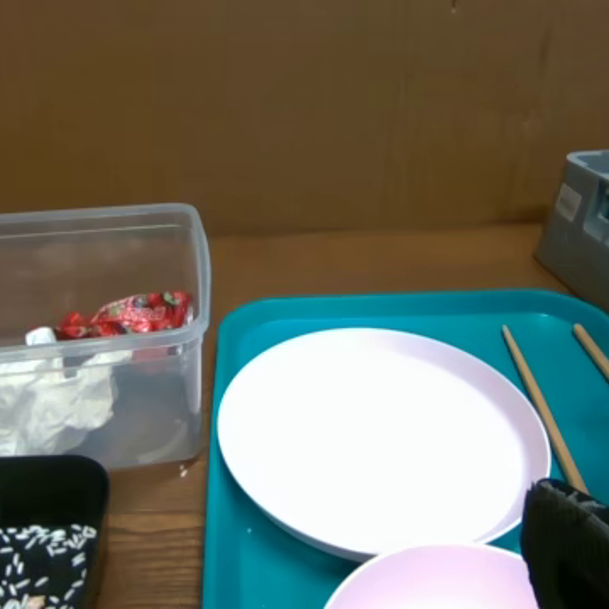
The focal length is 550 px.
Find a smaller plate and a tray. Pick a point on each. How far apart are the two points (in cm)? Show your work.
Smaller plate: pixel (386, 447), depth: about 32.6 cm
Tray: pixel (266, 572), depth: about 26.4 cm
Offset across the image: about 8.5 cm
Depth offset = 32.6 - 26.4 = 6.2 cm
Distance = sqrt(offset across the image^2 + depth offset^2) = sqrt(8.5^2 + 6.2^2) = 10.5 cm
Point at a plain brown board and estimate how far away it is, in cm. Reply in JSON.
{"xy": [307, 115], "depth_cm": 55.7}
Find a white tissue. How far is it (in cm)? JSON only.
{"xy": [10, 408], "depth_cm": 27.8}
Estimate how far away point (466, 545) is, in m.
0.219
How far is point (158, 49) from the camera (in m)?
0.521
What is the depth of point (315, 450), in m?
0.324
